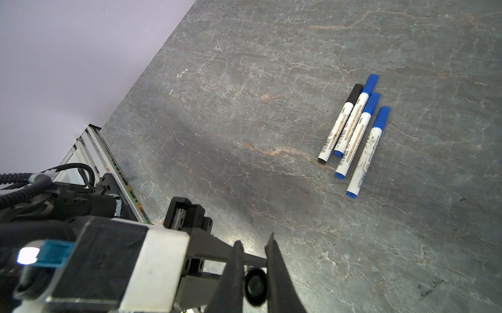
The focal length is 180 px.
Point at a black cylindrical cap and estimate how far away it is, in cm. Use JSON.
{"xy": [358, 87], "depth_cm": 28.5}
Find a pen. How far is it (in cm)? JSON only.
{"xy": [326, 150], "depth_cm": 27.3}
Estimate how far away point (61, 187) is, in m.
0.21
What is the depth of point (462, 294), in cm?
19.3
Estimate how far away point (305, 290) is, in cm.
24.4
